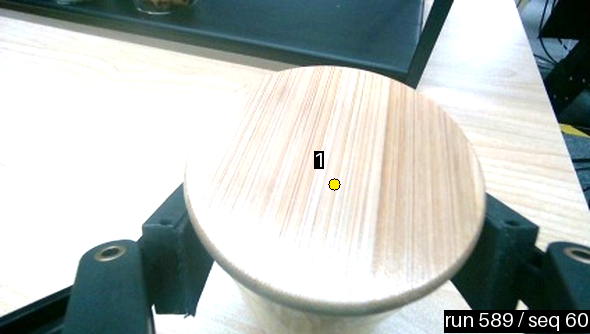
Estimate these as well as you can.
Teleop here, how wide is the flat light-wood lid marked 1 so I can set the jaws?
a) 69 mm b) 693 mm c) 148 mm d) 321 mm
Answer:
a
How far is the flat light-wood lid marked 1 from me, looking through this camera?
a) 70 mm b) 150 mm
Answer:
a
